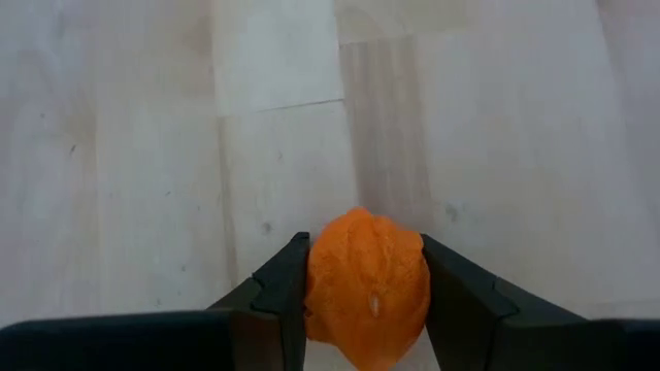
The distance from the camera to the spot at pixel <84, 93> is 12 cm.
From the look of it, the spot at pixel <574, 202> is 10 cm from the camera.
Straight-line distance, the spot at pixel <84, 93> to the spot at pixel <574, 202>: 17 cm.
From the spot at pixel <641, 160> to the spot at pixel <40, 165> it is 21 cm.
